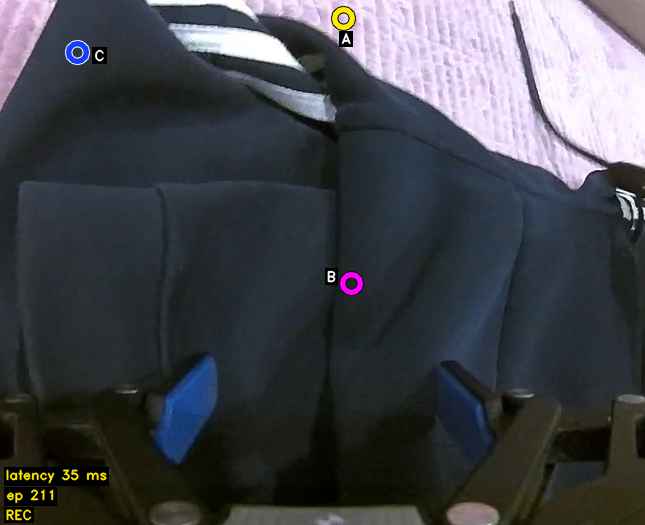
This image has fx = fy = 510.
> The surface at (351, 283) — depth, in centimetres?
roughly 19 cm
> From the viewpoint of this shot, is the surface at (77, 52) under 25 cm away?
yes
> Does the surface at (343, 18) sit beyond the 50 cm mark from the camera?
no
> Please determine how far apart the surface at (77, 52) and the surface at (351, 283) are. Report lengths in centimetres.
roughly 13 cm
